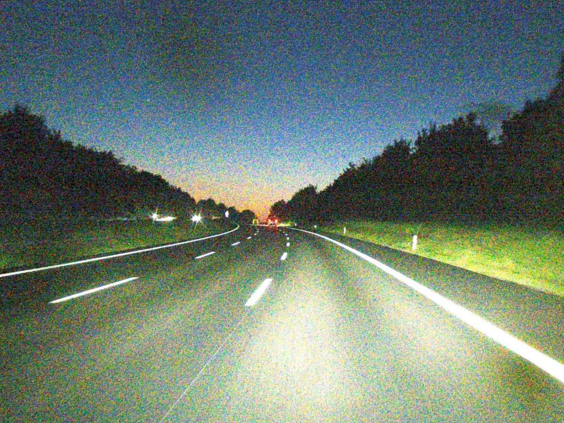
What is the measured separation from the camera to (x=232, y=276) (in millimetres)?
21238

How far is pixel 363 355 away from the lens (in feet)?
28.2

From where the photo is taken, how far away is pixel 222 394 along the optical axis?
665 centimetres

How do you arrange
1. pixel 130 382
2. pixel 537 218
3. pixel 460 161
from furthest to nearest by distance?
pixel 460 161 > pixel 537 218 > pixel 130 382

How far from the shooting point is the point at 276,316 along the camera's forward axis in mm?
12320

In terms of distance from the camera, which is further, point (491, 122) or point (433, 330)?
point (491, 122)

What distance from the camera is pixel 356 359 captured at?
325 inches

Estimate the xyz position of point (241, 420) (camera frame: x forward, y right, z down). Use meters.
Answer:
(5.70, -0.31, 1.56)

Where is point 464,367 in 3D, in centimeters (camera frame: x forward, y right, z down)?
(787, 202, 165)

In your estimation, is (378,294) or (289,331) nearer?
(289,331)

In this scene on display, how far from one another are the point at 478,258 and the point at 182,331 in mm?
20161

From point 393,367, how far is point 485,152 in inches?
1753

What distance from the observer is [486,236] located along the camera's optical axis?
34.2m

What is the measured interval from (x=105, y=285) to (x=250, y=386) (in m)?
12.1

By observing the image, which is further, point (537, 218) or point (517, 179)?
point (517, 179)

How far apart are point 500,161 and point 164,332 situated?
32.2m

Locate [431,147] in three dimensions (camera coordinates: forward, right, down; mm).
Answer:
(67642, 14103, -5719)

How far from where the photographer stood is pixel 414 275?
21991 mm

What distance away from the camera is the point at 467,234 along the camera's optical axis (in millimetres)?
35249

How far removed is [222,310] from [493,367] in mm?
6259

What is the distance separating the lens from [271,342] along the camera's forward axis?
959cm

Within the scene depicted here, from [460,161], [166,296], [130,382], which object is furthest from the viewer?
[460,161]

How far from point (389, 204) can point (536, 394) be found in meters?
69.8
